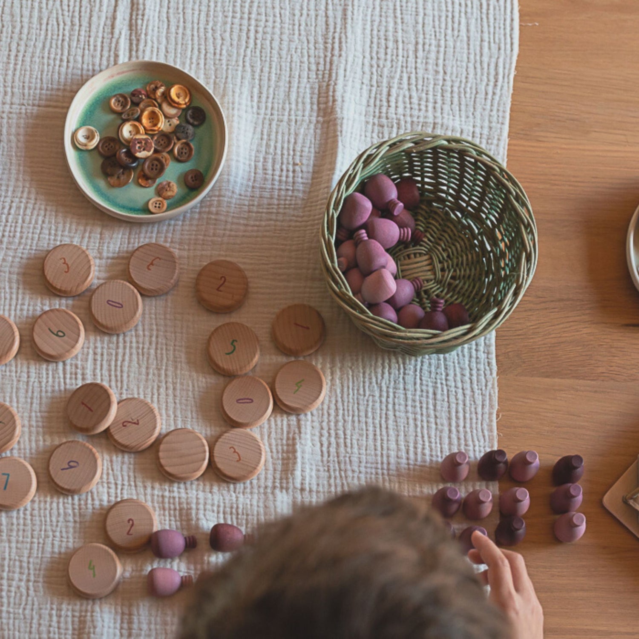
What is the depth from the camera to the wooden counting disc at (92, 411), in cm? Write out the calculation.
Edge pixels: (92, 382), (92, 434)
Real size across the line of sight ≈ 4.5 cm
Size in pixels = 434 − 382 = 52 px
Focal length ≈ 1500 px
Depth = focal length × real size / size in pixels = 1500 × 4.5 / 52 = 129.8 cm
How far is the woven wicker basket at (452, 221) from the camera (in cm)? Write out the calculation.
Edge pixels: (426, 132), (426, 354)
Real size across the line of sight ≈ 19.8 cm
Size in pixels = 354 − 132 = 222 px
Depth = focal length × real size / size in pixels = 1500 × 19.8 / 222 = 133.8 cm
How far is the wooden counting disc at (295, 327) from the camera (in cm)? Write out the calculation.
Edge pixels: (271, 330), (325, 330)
Real size across the line of sight ≈ 4.8 cm
Size in pixels = 325 − 271 = 54 px
Depth = focal length × real size / size in pixels = 1500 × 4.8 / 54 = 133.3 cm
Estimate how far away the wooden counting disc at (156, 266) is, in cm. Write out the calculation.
Edge pixels: (153, 242), (153, 296)
Real size across the line of sight ≈ 4.8 cm
Size in pixels = 296 − 242 = 54 px
Depth = focal length × real size / size in pixels = 1500 × 4.8 / 54 = 133.3 cm
